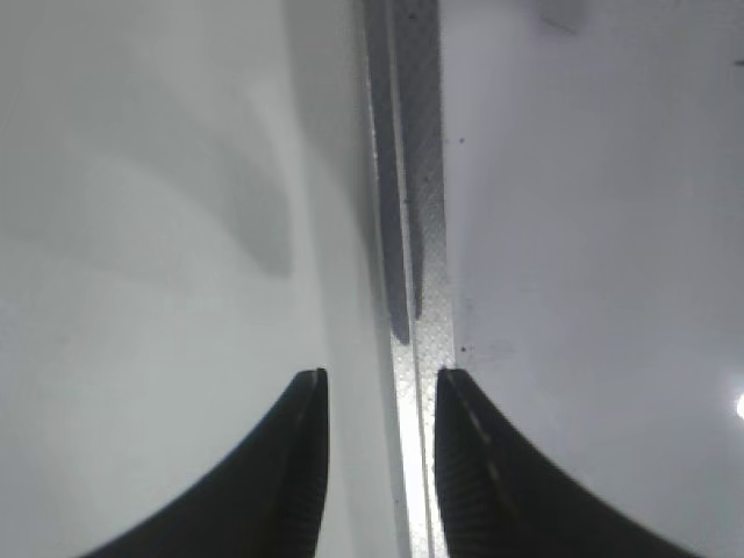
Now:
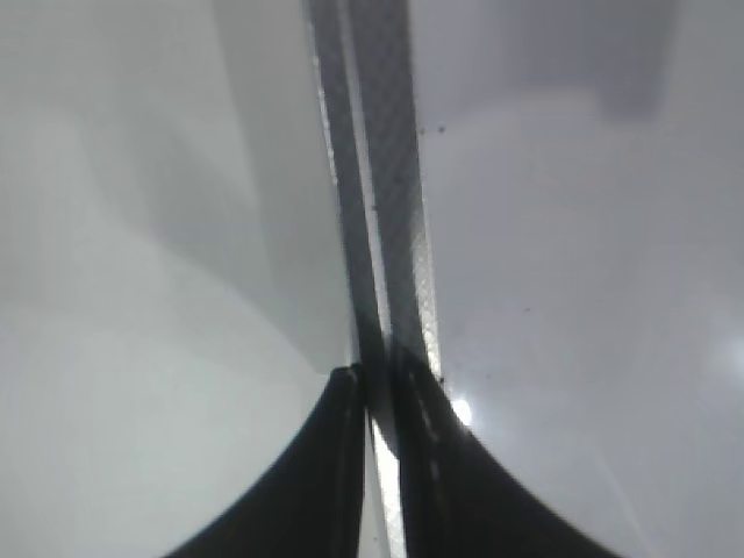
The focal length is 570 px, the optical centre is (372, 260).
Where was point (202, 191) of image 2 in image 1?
[280, 184]
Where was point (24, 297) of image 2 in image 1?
[126, 264]
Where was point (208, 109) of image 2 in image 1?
[292, 119]
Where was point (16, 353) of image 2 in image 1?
[112, 314]
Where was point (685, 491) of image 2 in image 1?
[667, 474]
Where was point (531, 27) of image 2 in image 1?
[545, 68]
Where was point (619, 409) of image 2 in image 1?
[610, 393]
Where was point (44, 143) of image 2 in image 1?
[162, 139]
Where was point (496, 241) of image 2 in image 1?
[512, 238]
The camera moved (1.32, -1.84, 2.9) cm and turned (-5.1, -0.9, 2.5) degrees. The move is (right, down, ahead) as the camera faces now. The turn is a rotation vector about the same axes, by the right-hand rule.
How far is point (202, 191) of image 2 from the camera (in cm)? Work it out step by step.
In image 1: (280, 184)
Lens distortion: small
Without the rotation = (280, 184) rotated by (5.1, 0.9, -2.5) degrees = (283, 136)
Disparity in x = 283 - 202 = 81 px
Pixels from centre = 283 - 372 = -89 px
Depth = (focal length * move right - pixels from centre * move ahead) / disparity = (570 * 1.32 - (-89) * 2.9) / 81 = (752.4 - (-258.1)) / 81 = 1010.5 / 81 = 12.5 cm
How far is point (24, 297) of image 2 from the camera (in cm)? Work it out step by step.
In image 1: (126, 264)
Lens distortion: small
Without the rotation = (126, 264) rotated by (5.1, 0.9, -2.5) degrees = (135, 224)
Disparity in x = 135 - 24 = 111 px
Pixels from centre = 135 - 372 = -237 px
Depth = (focal length * move right - pixels from centre * move ahead) / disparity = (570 * 1.32 - (-237) * 2.9) / 111 = (752.4 - (-687.3)) / 111 = 1439.7 / 111 = 13.0 cm
